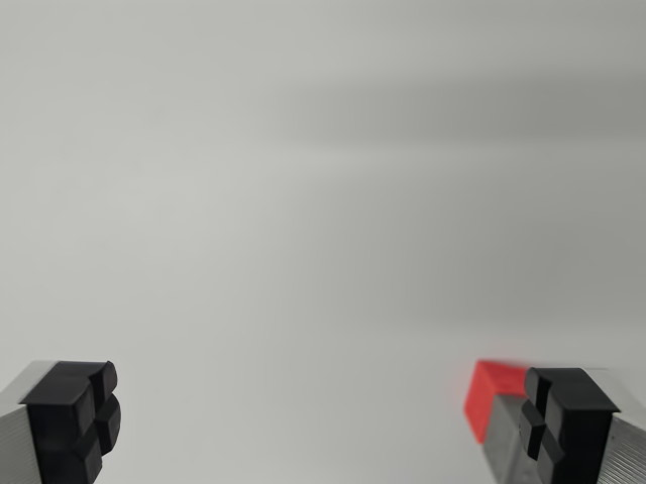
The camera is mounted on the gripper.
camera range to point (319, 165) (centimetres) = 44.7
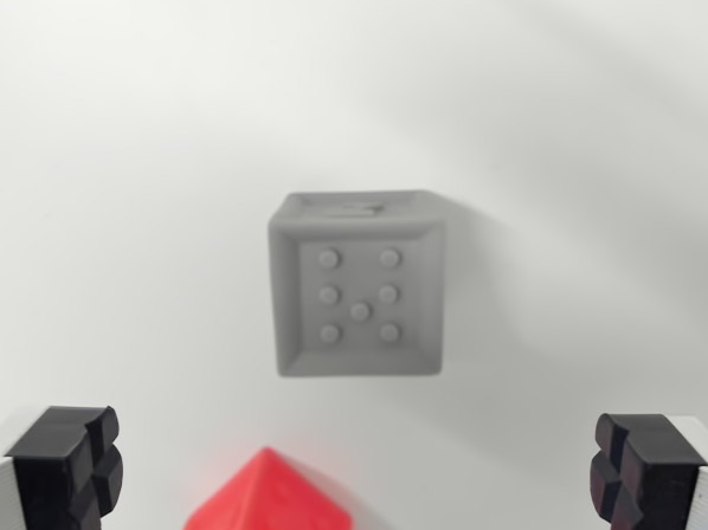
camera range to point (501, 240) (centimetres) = 23.9
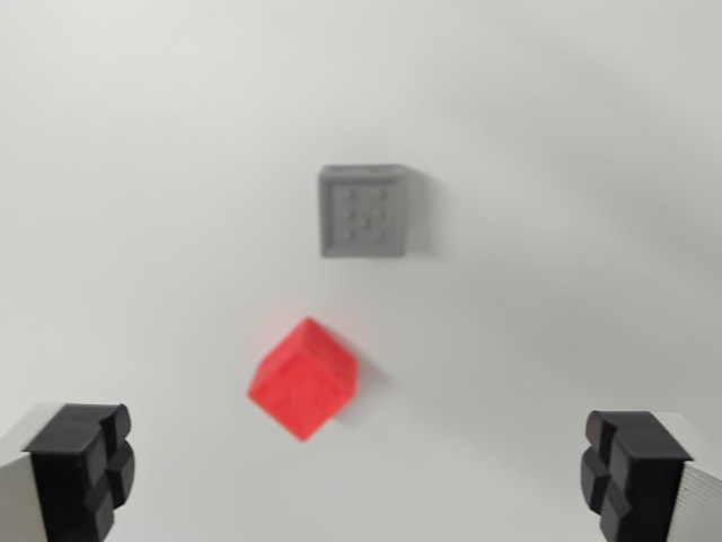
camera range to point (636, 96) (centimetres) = 38.9
